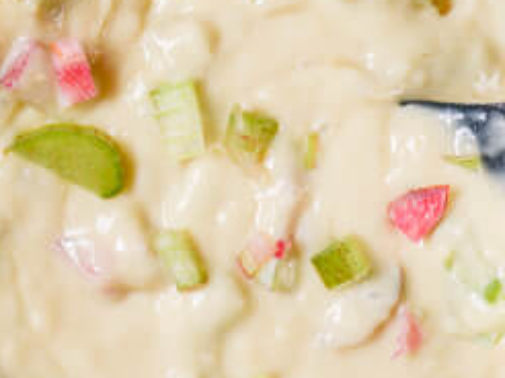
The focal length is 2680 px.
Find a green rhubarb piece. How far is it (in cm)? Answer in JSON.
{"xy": [74, 157], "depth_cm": 46.6}
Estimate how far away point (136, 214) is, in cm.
46.6
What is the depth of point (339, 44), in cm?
46.8
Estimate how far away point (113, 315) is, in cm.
46.5
